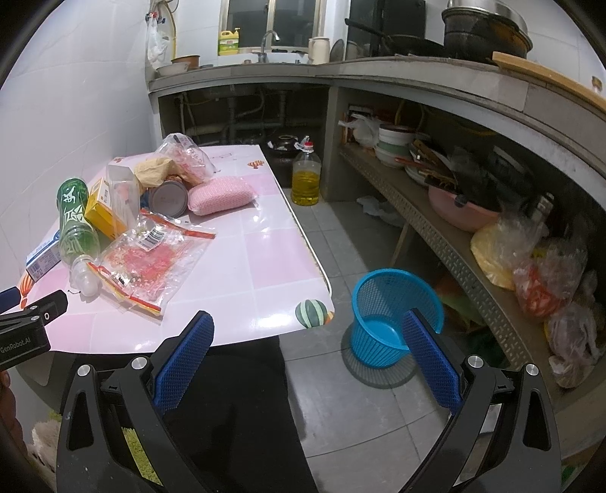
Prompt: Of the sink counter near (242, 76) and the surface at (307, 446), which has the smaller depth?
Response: surface at (307, 446)

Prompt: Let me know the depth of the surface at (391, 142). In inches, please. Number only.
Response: 30.6

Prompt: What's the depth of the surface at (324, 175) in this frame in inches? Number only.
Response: 48.7

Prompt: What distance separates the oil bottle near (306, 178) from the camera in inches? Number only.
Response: 46.2

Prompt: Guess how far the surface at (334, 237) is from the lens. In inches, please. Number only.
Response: 41.9

